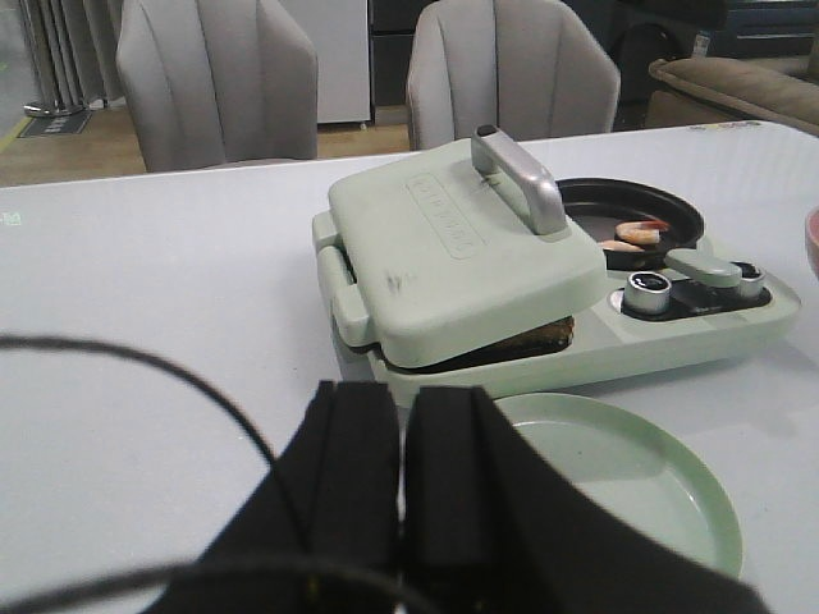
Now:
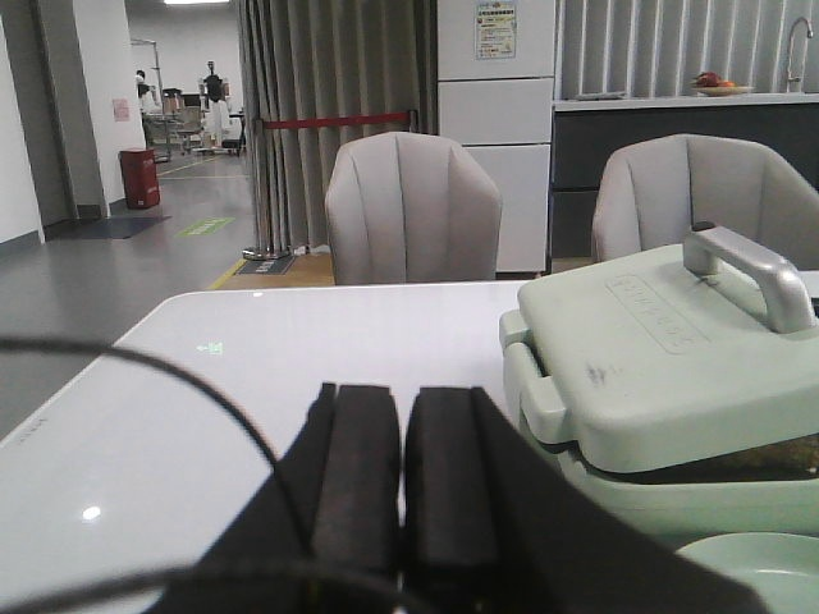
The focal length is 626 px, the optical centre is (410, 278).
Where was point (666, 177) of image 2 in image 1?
[474, 35]
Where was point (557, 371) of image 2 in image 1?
[362, 278]
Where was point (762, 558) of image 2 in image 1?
[522, 414]
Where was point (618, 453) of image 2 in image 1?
[411, 353]
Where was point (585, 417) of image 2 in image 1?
[384, 324]
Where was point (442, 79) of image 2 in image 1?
out of view
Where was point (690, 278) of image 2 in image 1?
[476, 177]
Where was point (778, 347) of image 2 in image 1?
[537, 248]
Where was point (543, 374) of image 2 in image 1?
[350, 280]
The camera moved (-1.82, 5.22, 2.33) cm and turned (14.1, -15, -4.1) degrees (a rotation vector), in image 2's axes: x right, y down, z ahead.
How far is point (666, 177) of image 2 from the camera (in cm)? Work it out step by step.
Same point in image 1: (474, 35)
Lens distortion: small
Corrected for the turn = (474, 35) rotated by (-14.1, 15, 4.1) degrees = (651, 202)
Parallax in y = 202 − 177 = 25 px
Pixels from centre = 202 − 278 = -76 px
Depth = (focal length × move down − pixels from centre × move ahead) / parallax = (626 × 5.22 − (-76) × 2.33) / 25 = (3267.72 − (-177.08)) / 25 = 3444.8 / 25 = 137.8 cm
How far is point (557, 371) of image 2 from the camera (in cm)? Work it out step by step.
Same point in image 1: (362, 278)
Lens distortion: small
Corrected for the turn = (362, 278) rotated by (-14.1, 15, 4.1) degrees = (523, 440)
Parallax in y = 440 − 371 = 69 px
Pixels from centre = 440 − 278 = 162 px
Depth = (focal length × move down − pixels from centre × move ahead) / parallax = (626 × 5.22 − 162 × 2.33) / 69 = (3267.72 − 377.46) / 69 = 2890.26 / 69 = 41.9 cm
